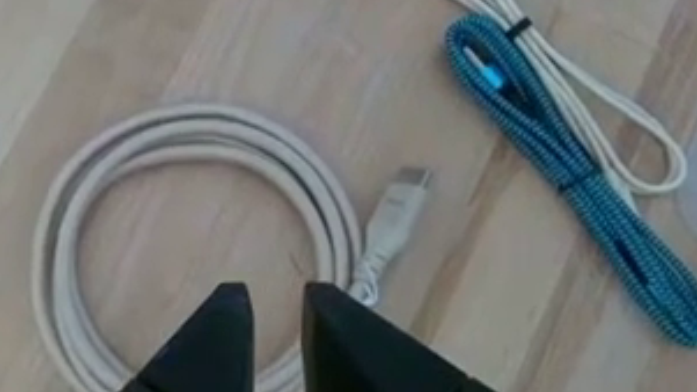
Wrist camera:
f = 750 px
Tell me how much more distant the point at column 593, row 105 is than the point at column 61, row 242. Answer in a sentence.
That's about 6.7 cm.
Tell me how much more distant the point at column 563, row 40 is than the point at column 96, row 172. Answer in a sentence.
That's about 6.2 cm.
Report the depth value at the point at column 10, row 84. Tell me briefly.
Maybe 30.6 cm.
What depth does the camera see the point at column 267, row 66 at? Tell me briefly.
Approximately 33.0 cm.
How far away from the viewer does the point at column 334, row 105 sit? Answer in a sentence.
I'd estimate 33.3 cm.
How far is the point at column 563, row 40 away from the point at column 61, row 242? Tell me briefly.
Straight line: 23.8 cm.
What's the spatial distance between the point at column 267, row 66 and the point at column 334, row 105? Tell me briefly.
Approximately 3.4 cm.
